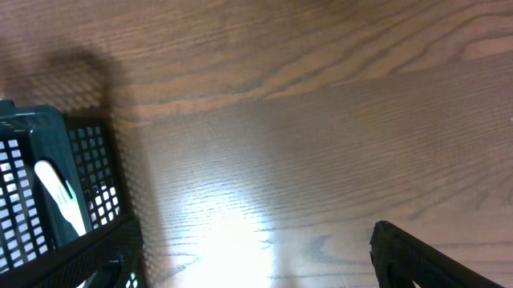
Operator: How far ahead of your fingertips is the white fork, counting only the way the gripper faces? Tell me briefly.
Robot: Around 182 mm forward.
Operator: For the white fork, what's the left/right correction for the gripper? Tell me briefly.
Robot: 230 mm to the left to line up with the white fork.
